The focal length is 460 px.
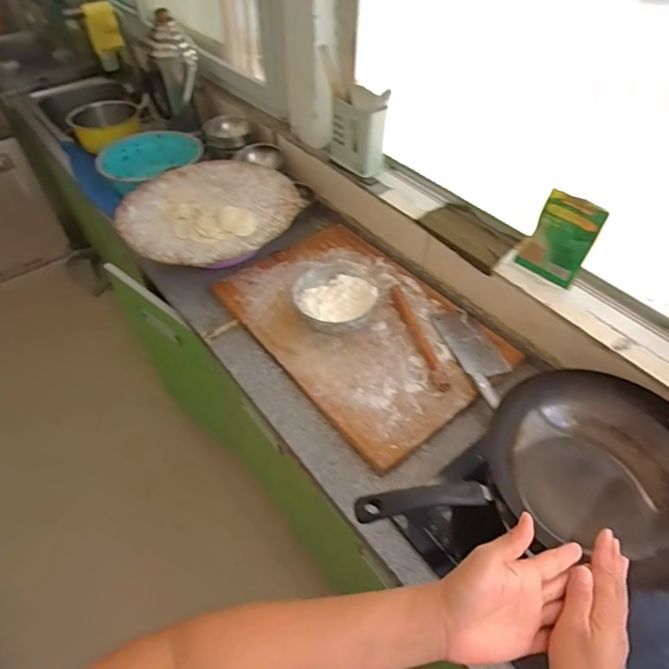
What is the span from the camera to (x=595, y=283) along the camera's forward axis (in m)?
0.860

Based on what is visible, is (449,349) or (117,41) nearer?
(449,349)

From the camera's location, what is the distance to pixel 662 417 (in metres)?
0.708

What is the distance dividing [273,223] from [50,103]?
1307mm

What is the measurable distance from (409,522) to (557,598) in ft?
1.093

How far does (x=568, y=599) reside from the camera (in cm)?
41.0

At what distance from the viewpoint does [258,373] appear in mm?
942

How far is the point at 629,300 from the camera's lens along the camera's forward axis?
836 mm

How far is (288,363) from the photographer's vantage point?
0.916 meters

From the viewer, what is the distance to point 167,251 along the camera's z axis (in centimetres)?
100.5

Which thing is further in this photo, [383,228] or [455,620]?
[383,228]

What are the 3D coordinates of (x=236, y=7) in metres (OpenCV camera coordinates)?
(-0.292, -0.967, 1.365)

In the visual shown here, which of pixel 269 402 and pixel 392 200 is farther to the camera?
pixel 392 200

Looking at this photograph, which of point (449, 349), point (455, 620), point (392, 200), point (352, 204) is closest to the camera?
point (455, 620)

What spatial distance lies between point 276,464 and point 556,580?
0.974 m

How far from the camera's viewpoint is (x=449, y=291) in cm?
104.5

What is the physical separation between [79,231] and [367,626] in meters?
2.446

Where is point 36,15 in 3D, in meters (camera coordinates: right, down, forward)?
(-1.379, -1.477, 2.133)

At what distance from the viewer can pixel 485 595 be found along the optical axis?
372 mm

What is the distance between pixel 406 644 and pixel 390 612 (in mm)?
25

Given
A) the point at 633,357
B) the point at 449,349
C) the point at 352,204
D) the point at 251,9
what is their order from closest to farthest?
the point at 633,357
the point at 449,349
the point at 352,204
the point at 251,9

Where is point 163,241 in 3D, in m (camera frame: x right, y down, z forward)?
(-0.378, -0.205, 1.017)

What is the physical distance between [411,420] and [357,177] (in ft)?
2.027
